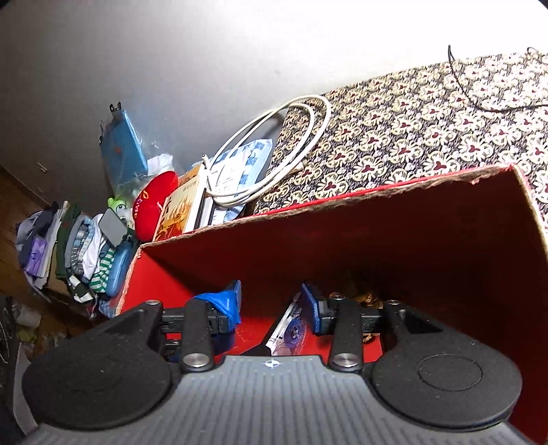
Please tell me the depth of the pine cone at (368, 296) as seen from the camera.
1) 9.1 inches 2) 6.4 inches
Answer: 2
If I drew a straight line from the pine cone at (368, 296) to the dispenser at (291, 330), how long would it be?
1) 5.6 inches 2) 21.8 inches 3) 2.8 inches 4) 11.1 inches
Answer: 3
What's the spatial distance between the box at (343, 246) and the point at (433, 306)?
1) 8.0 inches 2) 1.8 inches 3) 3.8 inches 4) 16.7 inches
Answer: 3
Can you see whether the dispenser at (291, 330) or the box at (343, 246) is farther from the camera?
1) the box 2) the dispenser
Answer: 2
